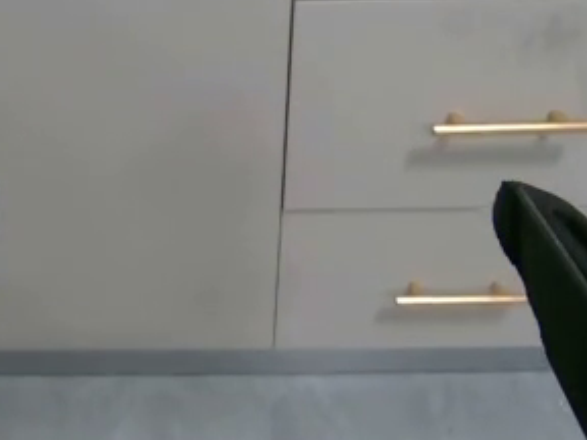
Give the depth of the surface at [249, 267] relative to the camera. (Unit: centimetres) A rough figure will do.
~69cm.
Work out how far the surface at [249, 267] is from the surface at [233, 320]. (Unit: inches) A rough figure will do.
~3in.
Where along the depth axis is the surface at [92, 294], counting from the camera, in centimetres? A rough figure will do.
~70cm.
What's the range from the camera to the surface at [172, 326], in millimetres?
~734mm.
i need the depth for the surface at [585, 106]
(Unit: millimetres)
~616mm.
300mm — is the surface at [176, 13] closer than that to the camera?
No.
